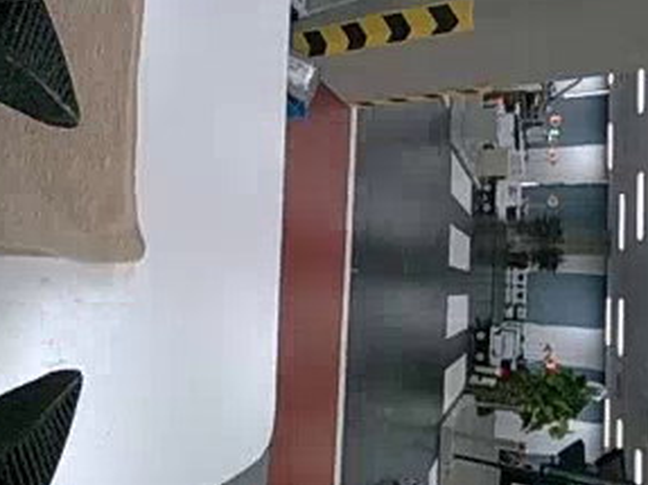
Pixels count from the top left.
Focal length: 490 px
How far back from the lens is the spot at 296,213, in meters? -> 2.396 meters
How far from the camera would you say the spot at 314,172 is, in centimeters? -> 258.6 centimeters
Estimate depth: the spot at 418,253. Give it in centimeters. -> 503.0 centimeters
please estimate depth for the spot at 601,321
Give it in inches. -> 545.7 inches
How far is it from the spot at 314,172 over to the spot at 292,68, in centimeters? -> 62.4 centimeters
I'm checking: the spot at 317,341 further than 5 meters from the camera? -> no
